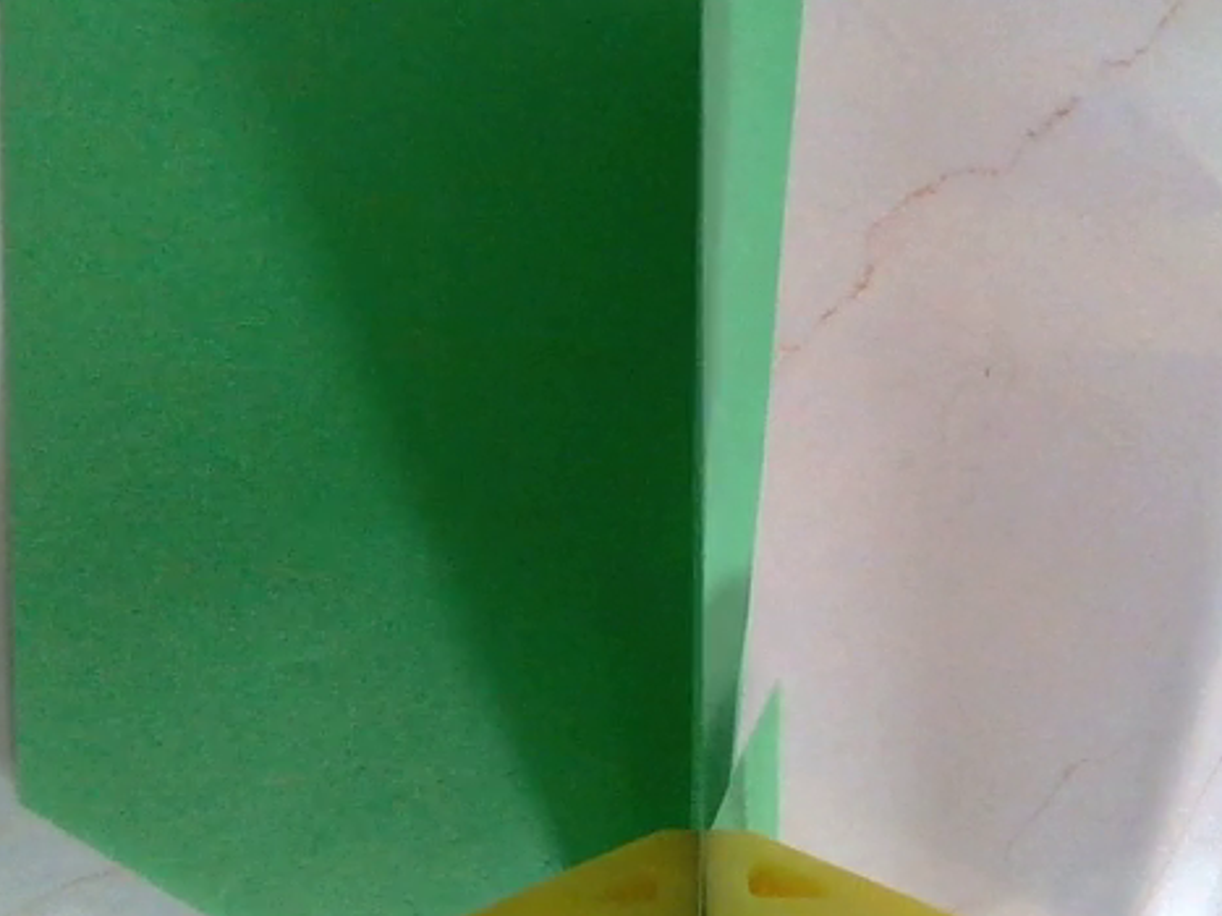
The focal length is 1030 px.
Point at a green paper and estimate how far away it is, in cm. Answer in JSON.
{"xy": [351, 140], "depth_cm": 10.8}
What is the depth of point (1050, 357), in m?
0.213
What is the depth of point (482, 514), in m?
0.130
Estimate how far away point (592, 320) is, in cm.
13.4
